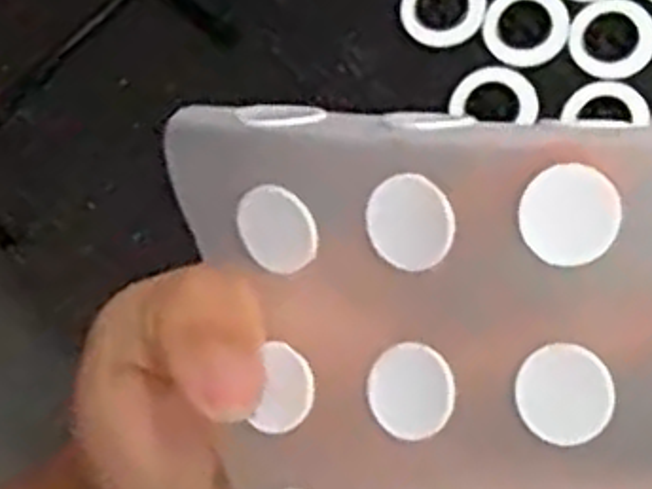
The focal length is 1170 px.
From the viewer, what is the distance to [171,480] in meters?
0.262

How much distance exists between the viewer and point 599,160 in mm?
199

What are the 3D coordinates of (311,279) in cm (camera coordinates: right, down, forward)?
(-0.2, 0.7, 23.3)

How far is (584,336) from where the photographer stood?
0.199 meters

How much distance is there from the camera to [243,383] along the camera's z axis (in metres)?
0.221

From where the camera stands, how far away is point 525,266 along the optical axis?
204mm

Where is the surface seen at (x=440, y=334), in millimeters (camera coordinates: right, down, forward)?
(21, 17, 215)

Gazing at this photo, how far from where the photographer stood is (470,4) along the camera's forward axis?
38.8cm

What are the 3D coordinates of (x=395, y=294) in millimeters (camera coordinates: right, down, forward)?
(13, 9, 220)

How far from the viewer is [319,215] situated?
229 millimetres

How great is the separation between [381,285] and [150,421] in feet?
0.207

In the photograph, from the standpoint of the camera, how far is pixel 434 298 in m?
0.215

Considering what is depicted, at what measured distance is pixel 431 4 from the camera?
15.45 inches
